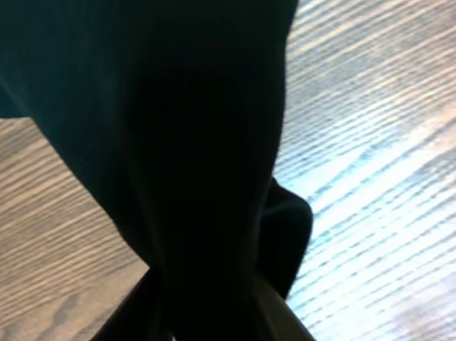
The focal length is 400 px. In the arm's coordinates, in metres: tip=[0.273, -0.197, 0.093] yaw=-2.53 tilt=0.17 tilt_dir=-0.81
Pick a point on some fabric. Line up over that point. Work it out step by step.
Fabric: pixel (106, 25)
Where the gripper would land: (211, 154)
Error right in the image ≈ -0.046 m
Error up in the image ≈ 0.059 m
Image right, in the arm's axes = (cos(yaw), sin(yaw)) = (cos(-2.53), sin(-2.53)) = (-0.819, -0.574)
Image up, in the arm's axes = (-sin(yaw), cos(yaw)) = (0.574, -0.819)
Move = error right × image right + error up × image up = -0.046 × (-0.819, -0.574) + 0.059 × (0.574, -0.819) = (0.072, -0.022) m
Goal = tip + move = (0.273, -0.197) + (0.072, -0.022) = (0.345, -0.219) m
Distance to move = √(0.072² + (-0.022)²) = 0.075 m
Lined up to begin with (within 0.02 m)? 0.075 ≥ 0.02, so no
